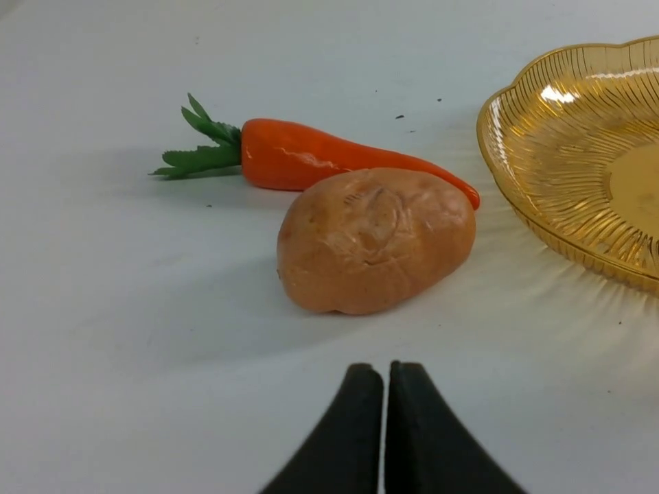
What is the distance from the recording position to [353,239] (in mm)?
242

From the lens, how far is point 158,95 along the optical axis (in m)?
0.482

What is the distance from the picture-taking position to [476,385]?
0.250 m

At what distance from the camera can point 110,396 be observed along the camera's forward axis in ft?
0.873

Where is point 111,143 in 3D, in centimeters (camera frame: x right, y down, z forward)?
(-14.6, -7.0, 43.1)

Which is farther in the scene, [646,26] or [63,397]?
[646,26]

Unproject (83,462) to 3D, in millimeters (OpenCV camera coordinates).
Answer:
(-94, 83, 244)

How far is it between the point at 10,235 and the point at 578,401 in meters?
0.309

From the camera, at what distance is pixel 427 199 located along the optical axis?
0.820ft

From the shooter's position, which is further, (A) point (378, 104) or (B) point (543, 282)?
(A) point (378, 104)

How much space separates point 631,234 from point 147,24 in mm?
476

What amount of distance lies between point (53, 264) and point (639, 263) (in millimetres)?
296

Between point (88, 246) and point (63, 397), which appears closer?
point (63, 397)

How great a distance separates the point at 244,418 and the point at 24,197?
0.741 ft

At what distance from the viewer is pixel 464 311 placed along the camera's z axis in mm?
281

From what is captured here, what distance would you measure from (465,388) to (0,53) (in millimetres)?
516

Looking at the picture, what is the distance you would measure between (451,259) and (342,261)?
0.164 feet

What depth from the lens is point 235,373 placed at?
0.268 metres

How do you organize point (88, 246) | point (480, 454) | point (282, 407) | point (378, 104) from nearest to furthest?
point (480, 454) → point (282, 407) → point (88, 246) → point (378, 104)

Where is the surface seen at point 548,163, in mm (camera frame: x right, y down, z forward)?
(125, -48, 350)

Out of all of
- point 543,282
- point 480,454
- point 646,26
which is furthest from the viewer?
point 646,26

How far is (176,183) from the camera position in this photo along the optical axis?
38.7cm

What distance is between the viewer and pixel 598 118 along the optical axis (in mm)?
376
